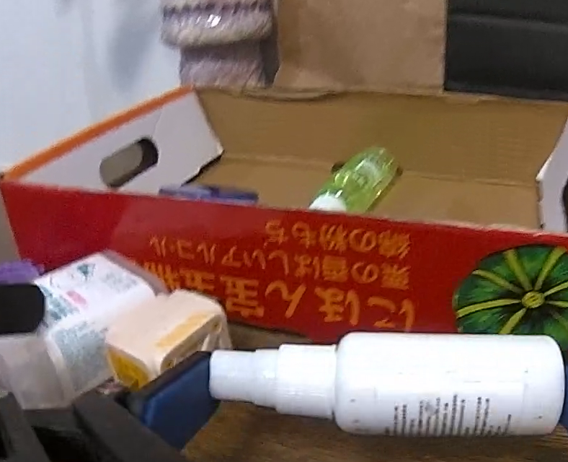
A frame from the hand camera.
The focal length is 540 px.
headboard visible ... No.
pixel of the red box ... (311, 266)
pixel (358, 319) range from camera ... 9 inches.
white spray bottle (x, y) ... (419, 382)
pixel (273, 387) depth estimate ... 5 inches.
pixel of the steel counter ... Not in view.
